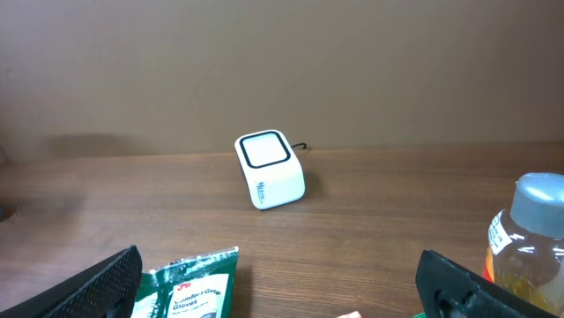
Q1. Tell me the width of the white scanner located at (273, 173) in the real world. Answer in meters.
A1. 0.088

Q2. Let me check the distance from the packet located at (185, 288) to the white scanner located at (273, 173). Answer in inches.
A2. 8.0

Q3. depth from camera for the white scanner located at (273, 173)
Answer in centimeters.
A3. 44.1

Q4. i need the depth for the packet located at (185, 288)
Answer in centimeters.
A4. 29.8

